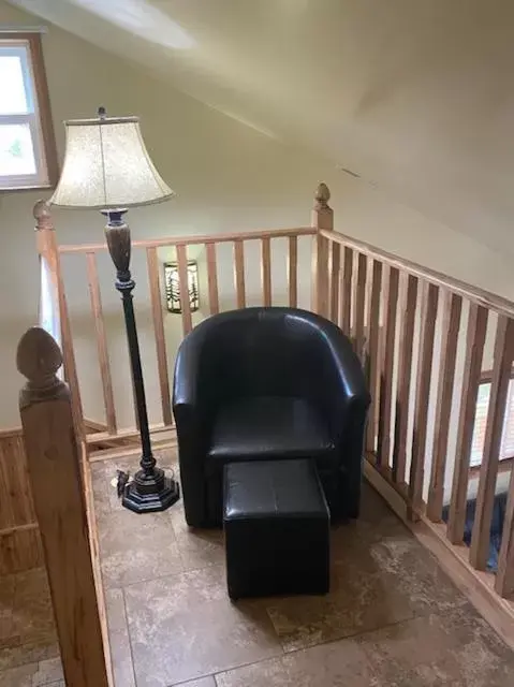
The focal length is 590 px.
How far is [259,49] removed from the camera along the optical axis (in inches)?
90.1

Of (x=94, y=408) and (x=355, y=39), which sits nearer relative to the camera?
(x=355, y=39)

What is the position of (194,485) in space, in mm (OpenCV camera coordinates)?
(-236, 539, 2240)

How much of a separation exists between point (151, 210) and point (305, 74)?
75.6 inches

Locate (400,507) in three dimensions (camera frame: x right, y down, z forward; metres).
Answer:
(0.59, 0.67, 2.41)

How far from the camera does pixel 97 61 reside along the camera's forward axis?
369 cm

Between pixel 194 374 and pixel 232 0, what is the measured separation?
129 cm

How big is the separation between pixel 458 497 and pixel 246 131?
9.42ft

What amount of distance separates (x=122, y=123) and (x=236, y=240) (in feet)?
2.99

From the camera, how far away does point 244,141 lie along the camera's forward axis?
13.2ft

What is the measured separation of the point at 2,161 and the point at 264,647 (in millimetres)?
3385

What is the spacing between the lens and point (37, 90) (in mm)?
3676

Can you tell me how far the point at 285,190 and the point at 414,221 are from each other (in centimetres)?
101

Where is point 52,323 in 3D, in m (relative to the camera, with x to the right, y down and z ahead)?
(-0.60, -0.06, 1.72)

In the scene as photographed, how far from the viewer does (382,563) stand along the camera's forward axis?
7.09 feet

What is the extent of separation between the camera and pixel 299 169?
4129 mm

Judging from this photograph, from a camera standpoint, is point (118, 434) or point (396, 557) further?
point (118, 434)

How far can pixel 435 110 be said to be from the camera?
6.19 ft

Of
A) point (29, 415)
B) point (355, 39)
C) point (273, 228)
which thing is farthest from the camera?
point (273, 228)

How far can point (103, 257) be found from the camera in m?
3.97

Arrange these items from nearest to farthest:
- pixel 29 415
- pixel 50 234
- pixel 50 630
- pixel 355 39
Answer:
1. pixel 29 415
2. pixel 355 39
3. pixel 50 234
4. pixel 50 630

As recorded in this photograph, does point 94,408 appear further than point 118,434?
Yes

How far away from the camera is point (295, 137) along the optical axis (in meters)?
3.70
